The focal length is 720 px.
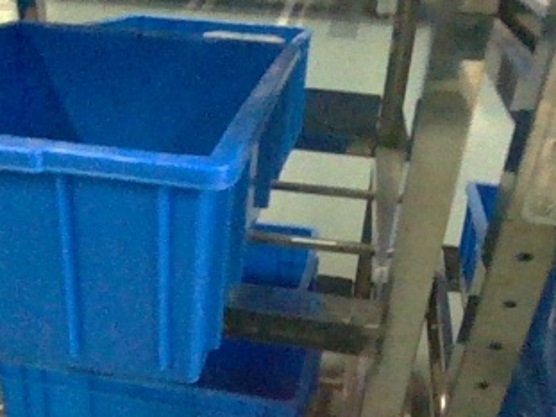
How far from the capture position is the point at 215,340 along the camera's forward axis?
1.678 ft

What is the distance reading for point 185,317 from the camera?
47.9 cm

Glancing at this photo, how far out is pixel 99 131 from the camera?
0.927 meters

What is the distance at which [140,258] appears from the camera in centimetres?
46.1

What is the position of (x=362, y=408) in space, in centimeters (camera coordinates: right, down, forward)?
(8.1, 19.4, 67.7)

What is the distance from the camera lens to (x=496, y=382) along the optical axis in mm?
683

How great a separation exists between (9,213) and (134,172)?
0.096m

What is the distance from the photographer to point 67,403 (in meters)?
0.928

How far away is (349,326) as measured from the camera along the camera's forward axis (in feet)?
2.065

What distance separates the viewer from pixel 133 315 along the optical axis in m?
0.480

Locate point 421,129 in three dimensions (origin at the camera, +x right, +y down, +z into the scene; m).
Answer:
(0.102, -0.055, 0.530)

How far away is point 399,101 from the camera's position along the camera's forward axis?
1.272m

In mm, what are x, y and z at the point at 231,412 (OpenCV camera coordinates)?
(-60, 260, 886)
